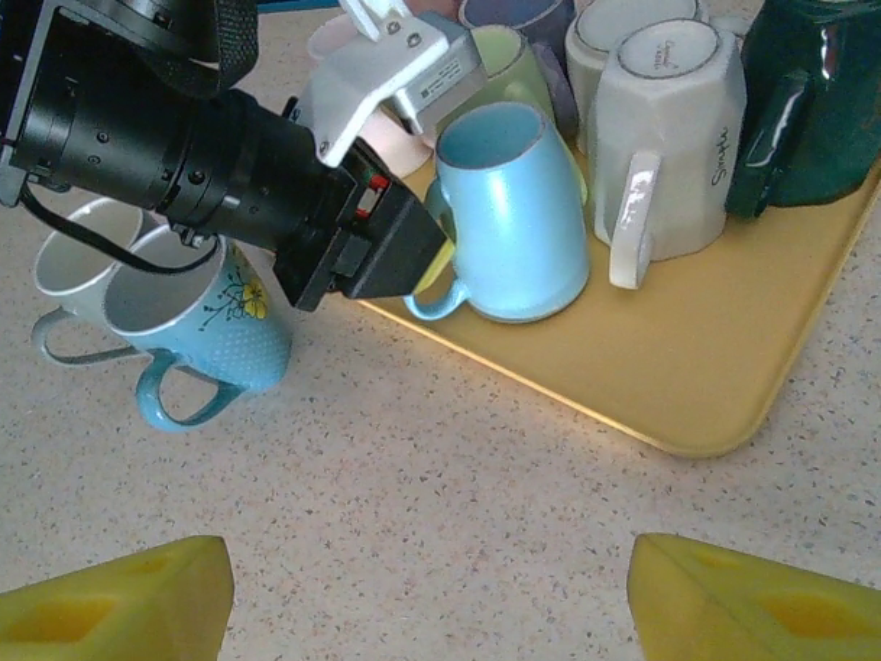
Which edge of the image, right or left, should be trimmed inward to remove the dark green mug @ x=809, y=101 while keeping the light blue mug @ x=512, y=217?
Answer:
right
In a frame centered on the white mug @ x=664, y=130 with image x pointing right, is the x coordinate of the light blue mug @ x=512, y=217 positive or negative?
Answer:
negative
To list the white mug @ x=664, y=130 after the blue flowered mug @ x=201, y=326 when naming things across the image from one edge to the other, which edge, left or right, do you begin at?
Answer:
left
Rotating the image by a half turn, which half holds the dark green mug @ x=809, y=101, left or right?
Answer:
left
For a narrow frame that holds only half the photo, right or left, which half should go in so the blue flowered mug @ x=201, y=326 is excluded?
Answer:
right
